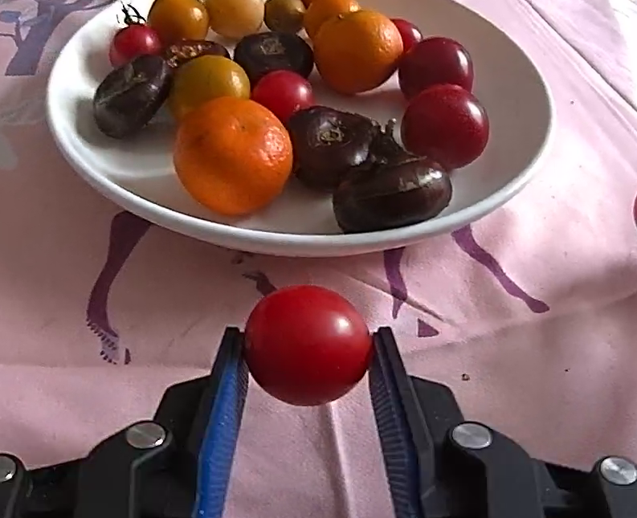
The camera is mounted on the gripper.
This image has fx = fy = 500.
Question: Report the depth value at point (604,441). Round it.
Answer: 15 centimetres.

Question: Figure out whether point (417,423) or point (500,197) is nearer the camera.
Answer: Point (417,423).

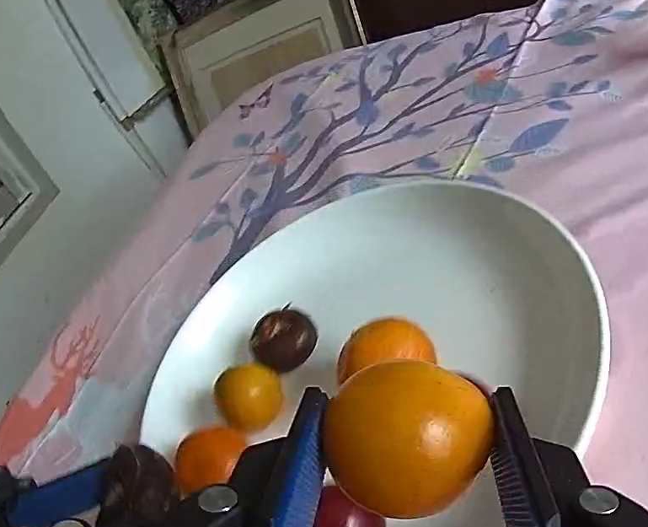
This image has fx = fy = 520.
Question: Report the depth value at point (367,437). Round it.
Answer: 10 centimetres.

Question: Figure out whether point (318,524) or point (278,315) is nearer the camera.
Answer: Point (318,524).

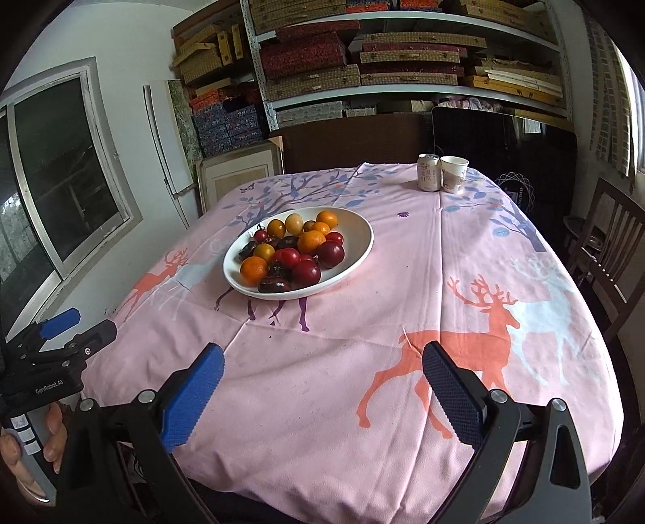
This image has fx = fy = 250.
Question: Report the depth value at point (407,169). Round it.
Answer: 70 centimetres.

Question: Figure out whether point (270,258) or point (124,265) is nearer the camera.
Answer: Point (270,258).

